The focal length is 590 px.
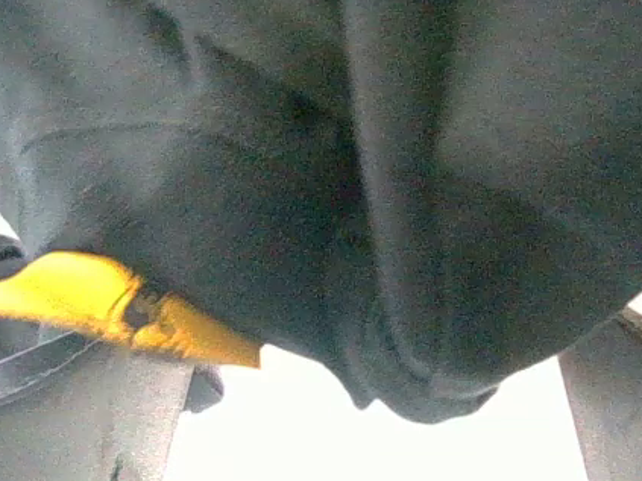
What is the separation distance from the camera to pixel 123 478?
0.12 meters

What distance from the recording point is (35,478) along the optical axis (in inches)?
3.32

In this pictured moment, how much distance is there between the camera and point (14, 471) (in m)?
0.08

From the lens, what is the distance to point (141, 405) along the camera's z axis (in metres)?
0.12

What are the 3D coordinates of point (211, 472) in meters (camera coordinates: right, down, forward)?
(-0.101, 0.217, 0.571)

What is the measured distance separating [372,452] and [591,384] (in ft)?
1.04

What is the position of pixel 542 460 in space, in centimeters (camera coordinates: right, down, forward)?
(12.2, 12.1, 31.7)

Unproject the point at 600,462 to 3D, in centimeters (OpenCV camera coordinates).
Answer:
(5.5, 4.4, 11.3)

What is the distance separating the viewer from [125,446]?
11.4 centimetres

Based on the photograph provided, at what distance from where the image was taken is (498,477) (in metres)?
0.34

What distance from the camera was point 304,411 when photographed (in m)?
0.45

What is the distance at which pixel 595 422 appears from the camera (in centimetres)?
11.4

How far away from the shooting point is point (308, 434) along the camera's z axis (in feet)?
1.48
